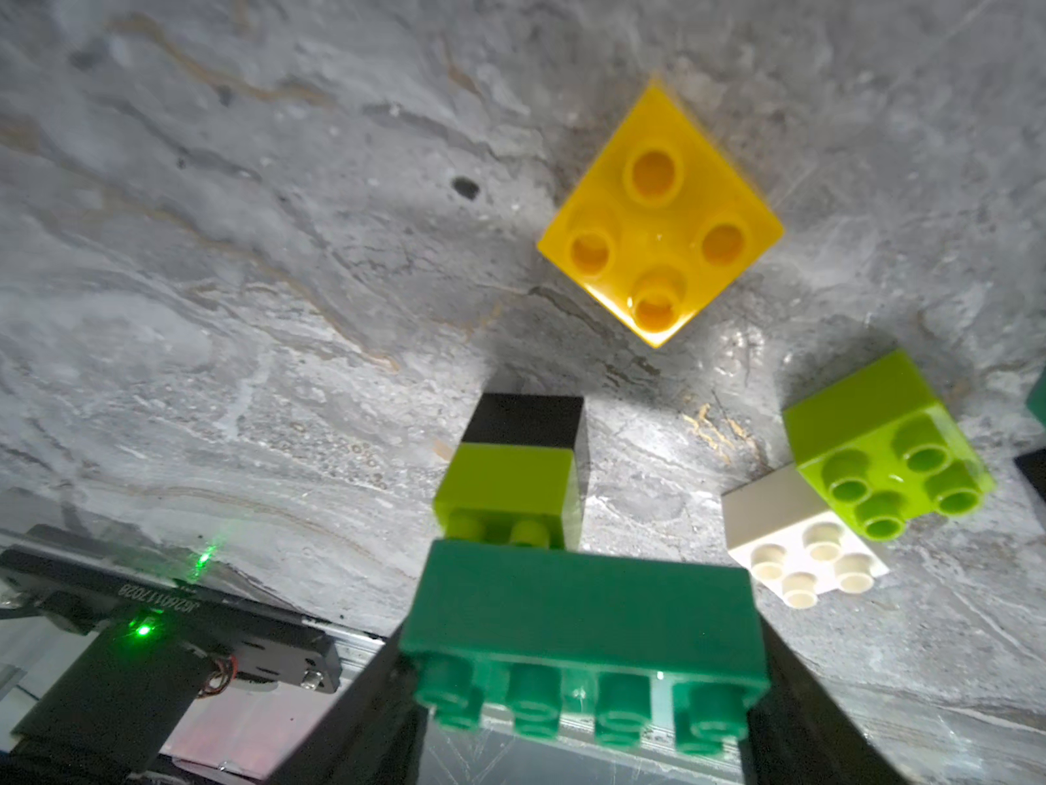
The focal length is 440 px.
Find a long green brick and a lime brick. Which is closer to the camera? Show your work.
Long green brick: pixel (550, 633), depth ≈ 7.0 cm
Lime brick: pixel (886, 456), depth ≈ 10.1 cm
Comparison: 7.0 < 10.1
Closer to the camera: long green brick
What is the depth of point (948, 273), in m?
0.09
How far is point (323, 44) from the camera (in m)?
0.08
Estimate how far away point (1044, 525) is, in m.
0.13
